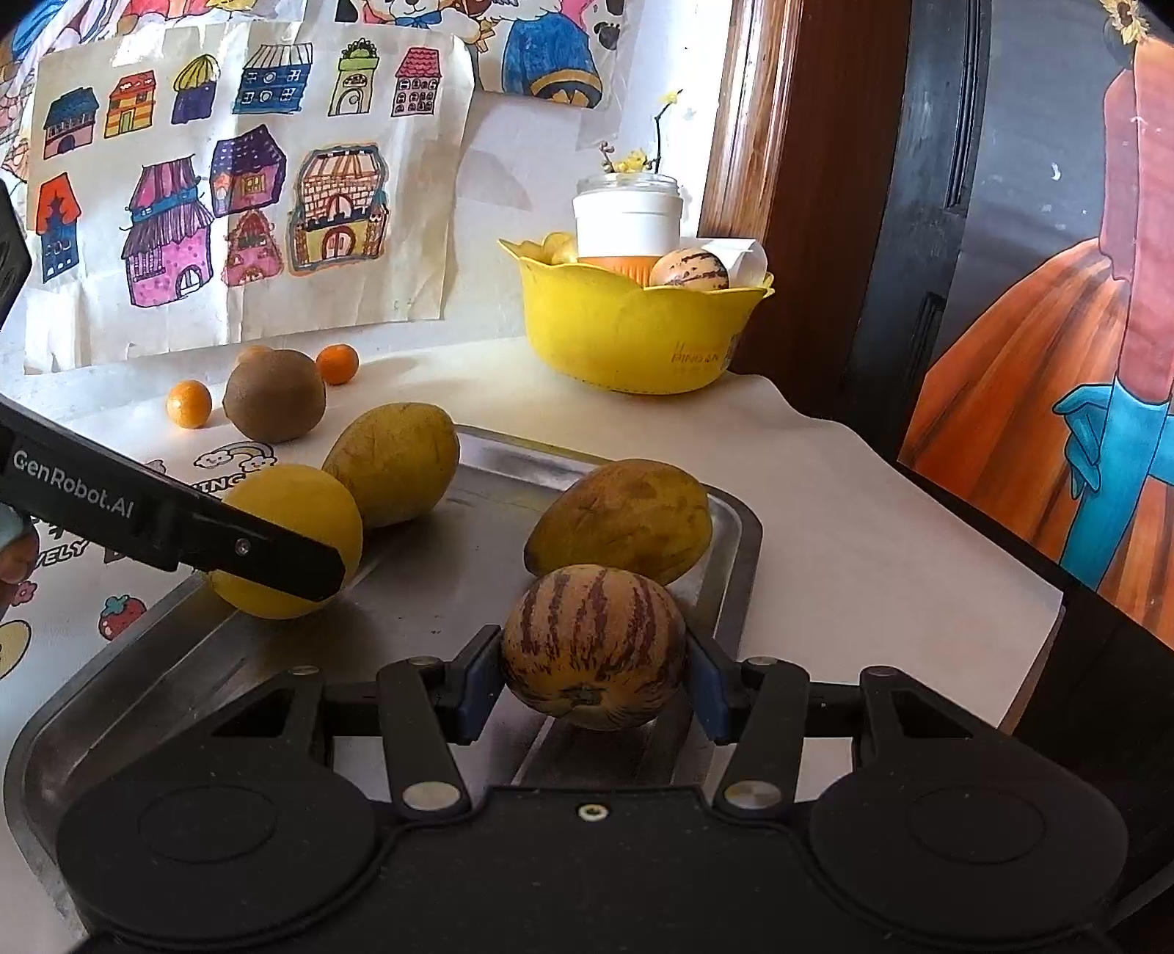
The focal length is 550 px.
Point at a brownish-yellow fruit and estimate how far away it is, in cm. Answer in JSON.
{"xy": [642, 518], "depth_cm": 19.5}
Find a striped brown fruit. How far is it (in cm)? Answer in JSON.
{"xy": [593, 643], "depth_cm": 11.9}
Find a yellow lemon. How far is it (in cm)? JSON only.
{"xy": [299, 498], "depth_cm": 17.0}
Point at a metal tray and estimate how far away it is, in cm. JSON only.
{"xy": [434, 577], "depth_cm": 22.5}
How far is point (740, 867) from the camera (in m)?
0.04
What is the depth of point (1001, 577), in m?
0.27
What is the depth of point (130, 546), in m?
0.09
